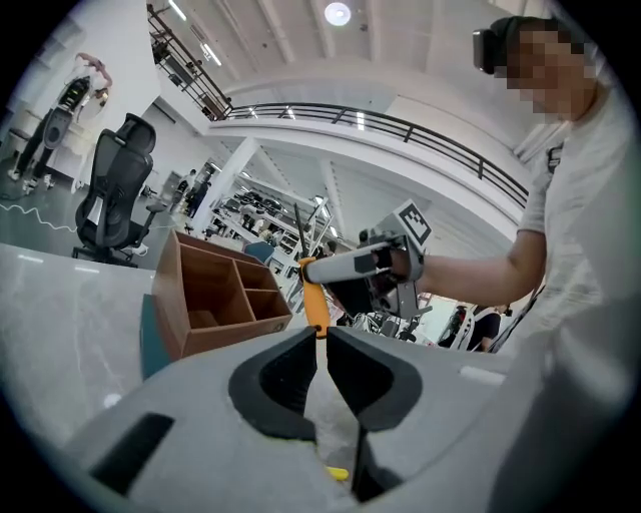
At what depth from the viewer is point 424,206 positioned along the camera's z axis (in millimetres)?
2364

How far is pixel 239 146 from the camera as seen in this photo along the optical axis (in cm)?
247.2

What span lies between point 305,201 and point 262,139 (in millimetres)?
1796

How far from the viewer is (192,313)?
0.194 metres

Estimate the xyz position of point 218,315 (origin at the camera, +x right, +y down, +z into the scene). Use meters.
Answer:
(-0.176, 0.108, 0.220)

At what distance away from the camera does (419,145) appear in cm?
196.4

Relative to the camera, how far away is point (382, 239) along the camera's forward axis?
7.53 inches

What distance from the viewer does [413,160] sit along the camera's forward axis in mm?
1633

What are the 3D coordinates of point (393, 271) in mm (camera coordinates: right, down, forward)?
(93, 24, 183)

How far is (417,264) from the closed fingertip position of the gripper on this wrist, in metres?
0.128

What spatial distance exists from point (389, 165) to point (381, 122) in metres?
1.340

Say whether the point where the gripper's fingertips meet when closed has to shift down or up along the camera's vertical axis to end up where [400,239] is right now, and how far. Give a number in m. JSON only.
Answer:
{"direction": "up", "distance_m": 0.069}

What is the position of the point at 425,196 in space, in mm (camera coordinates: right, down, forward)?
(1399, -754, 1726)

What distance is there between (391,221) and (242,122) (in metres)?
4.200

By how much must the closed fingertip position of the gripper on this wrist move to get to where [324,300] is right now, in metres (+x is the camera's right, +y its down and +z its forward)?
(-0.005, -0.003, 0.046)

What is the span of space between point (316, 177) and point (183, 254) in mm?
3824

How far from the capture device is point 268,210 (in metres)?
2.215

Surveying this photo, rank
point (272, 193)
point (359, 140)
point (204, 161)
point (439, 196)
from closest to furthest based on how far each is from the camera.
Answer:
point (439, 196) → point (359, 140) → point (272, 193) → point (204, 161)

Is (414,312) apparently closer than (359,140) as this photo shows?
Yes

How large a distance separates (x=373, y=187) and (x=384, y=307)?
3037mm

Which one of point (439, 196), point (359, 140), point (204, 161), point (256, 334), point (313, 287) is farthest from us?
point (204, 161)

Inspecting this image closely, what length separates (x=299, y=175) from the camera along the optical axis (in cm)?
379.6

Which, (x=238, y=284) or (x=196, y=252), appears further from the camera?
(x=238, y=284)

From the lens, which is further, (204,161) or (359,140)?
(204,161)

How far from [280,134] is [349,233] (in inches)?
141.41

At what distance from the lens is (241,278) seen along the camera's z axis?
0.267 meters

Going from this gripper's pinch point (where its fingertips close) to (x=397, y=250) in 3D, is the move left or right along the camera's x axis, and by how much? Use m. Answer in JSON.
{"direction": "right", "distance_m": 0.088}
